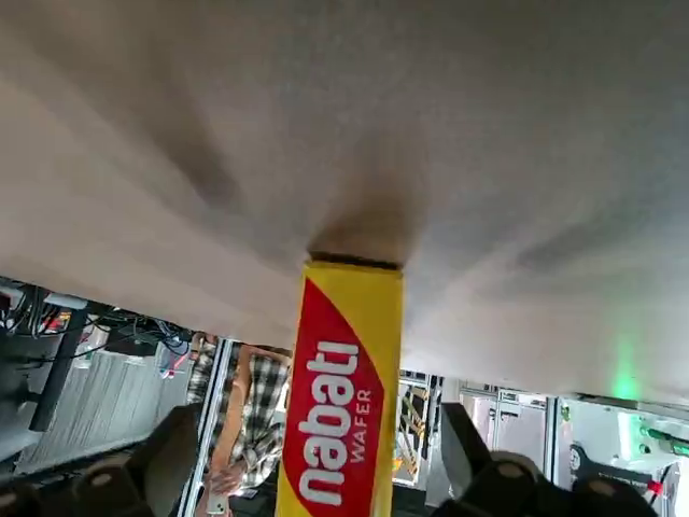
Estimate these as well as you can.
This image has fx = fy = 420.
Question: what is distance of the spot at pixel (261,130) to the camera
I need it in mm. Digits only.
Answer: 76

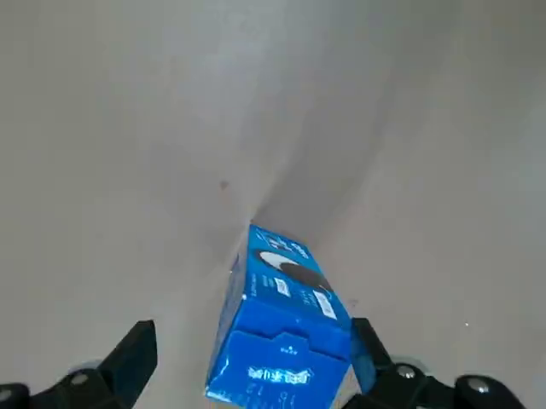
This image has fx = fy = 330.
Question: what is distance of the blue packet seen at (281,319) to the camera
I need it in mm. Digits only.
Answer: 149

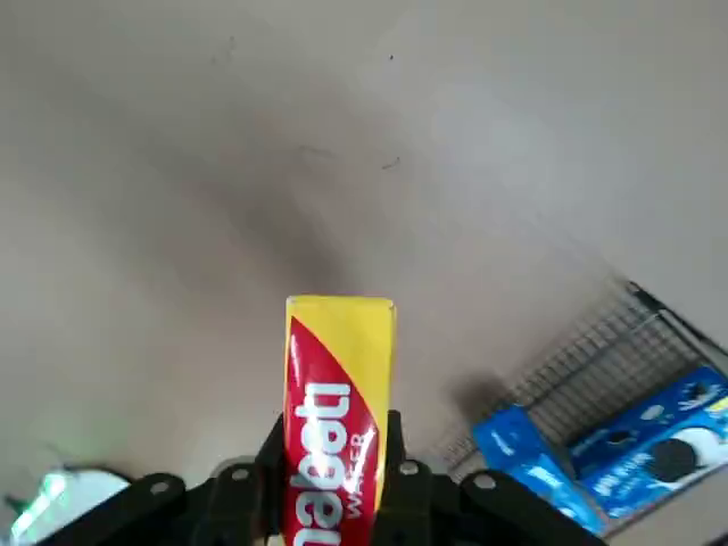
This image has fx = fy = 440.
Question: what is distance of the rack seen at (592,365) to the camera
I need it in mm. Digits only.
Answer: 473

